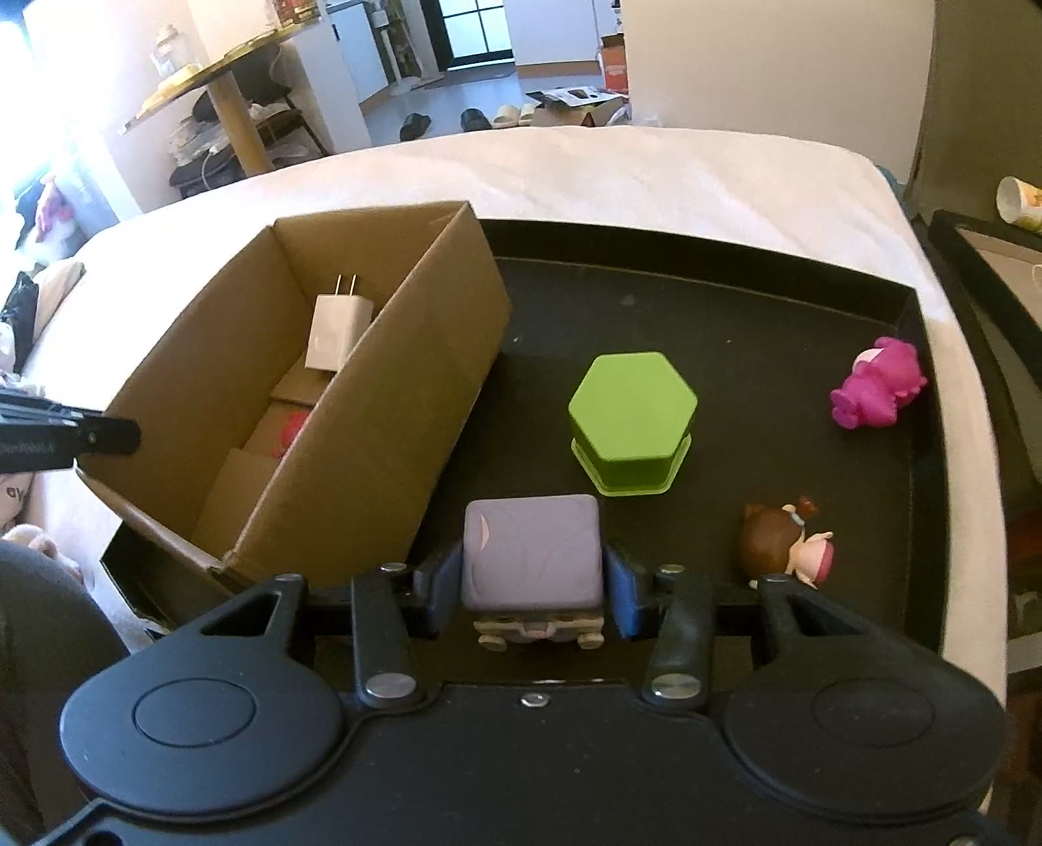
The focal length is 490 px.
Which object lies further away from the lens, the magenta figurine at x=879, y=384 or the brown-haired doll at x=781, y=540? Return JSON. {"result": "magenta figurine"}
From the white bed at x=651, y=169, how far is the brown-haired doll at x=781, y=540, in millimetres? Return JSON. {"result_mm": 394}
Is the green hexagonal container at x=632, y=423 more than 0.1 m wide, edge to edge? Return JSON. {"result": false}
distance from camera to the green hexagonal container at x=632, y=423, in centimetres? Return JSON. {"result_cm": 19.8}
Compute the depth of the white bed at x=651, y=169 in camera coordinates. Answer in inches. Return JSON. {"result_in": 16.8}
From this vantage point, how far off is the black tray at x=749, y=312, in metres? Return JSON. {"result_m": 0.292}
